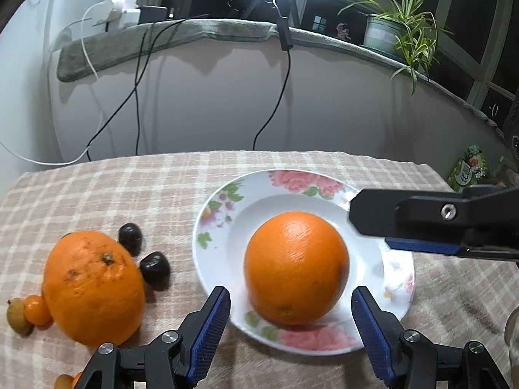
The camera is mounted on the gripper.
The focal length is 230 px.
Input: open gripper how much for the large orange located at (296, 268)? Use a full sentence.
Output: The large orange located at (296, 268) is roughly 5.6 centimeters across.
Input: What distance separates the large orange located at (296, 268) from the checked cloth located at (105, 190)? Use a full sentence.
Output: The distance from the large orange located at (296, 268) to the checked cloth located at (105, 190) is 24.1 centimeters.
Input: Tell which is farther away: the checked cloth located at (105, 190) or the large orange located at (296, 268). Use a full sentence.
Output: In this photo, of the checked cloth located at (105, 190) and the large orange located at (296, 268), the more distant one is the checked cloth.
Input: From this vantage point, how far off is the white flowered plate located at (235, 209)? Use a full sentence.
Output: In this image, the depth of the white flowered plate located at (235, 209) is roughly 19.4 centimeters.
